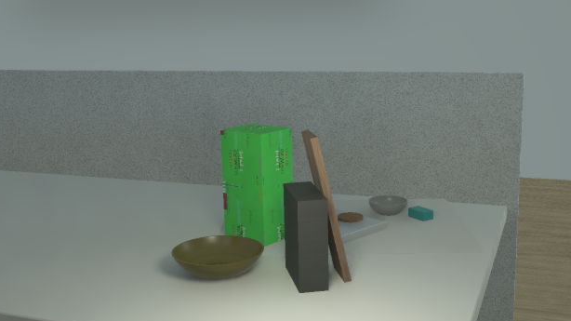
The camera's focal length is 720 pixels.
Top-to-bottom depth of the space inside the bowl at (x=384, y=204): 2 cm
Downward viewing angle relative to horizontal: 12 deg
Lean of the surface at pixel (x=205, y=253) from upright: 47 deg
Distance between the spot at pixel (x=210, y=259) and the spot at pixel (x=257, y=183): 16 cm
